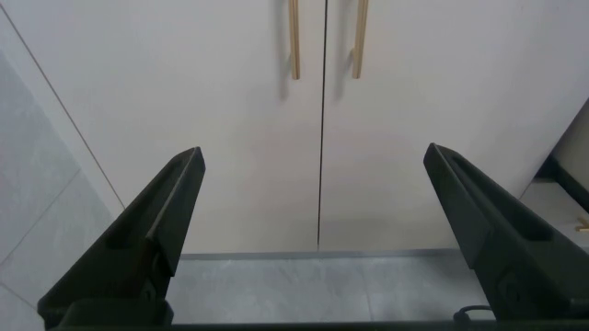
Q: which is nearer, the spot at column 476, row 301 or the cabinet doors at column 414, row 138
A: the cabinet doors at column 414, row 138
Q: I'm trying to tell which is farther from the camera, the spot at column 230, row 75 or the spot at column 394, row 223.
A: the spot at column 394, row 223
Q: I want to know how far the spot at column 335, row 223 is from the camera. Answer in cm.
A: about 71.4 cm
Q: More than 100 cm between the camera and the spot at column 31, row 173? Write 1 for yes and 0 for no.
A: 0
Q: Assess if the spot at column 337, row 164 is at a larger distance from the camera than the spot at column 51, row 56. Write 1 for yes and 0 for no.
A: 1
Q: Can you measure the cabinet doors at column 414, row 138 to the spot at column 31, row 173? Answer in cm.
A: about 61.9 cm
